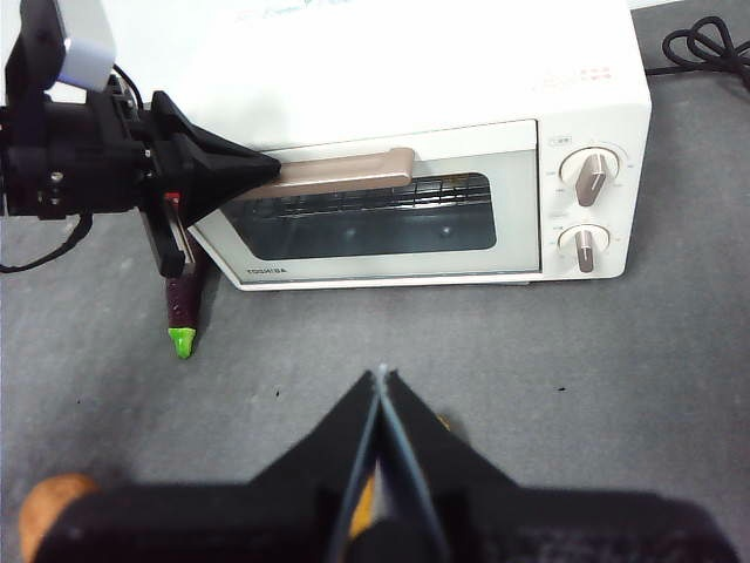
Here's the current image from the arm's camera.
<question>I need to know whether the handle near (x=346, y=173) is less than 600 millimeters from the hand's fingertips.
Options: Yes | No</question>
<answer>Yes</answer>
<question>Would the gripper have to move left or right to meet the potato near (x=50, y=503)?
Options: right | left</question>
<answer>left</answer>
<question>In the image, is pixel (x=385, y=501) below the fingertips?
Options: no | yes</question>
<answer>yes</answer>
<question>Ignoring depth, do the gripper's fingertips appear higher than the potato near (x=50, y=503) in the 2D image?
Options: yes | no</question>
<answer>yes</answer>
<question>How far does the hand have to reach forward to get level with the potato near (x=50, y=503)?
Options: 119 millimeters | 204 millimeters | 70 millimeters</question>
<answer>204 millimeters</answer>
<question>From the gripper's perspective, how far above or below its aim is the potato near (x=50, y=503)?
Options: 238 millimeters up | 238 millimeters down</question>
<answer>238 millimeters down</answer>
